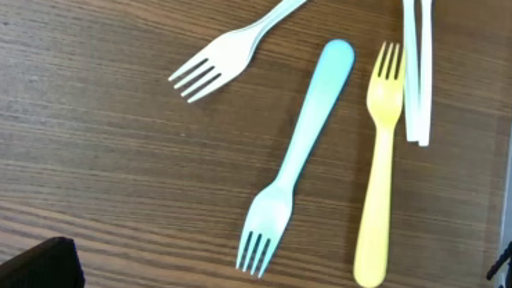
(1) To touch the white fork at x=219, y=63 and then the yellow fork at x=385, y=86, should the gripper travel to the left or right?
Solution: Right.
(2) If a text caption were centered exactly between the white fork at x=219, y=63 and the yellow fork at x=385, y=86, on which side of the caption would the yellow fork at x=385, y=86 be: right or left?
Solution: Right.
